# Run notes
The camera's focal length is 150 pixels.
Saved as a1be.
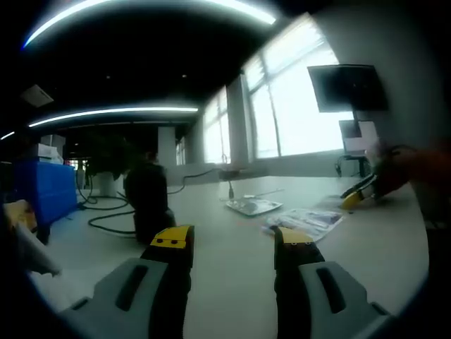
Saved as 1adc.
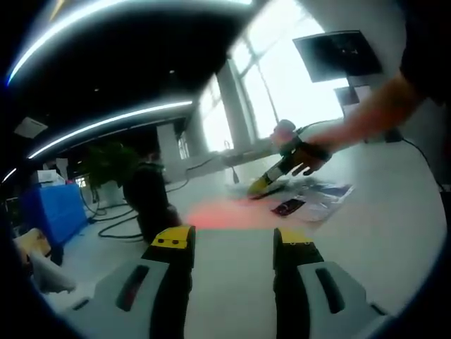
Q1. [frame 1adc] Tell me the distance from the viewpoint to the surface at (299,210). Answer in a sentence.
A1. I'd say 24 cm.

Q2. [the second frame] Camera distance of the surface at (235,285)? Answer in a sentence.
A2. The depth is 12 cm.

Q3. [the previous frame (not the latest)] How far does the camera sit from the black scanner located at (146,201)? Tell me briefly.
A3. About 23 cm from the camera.

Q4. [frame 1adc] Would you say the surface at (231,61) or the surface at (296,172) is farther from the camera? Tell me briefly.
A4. Probably the surface at (231,61).

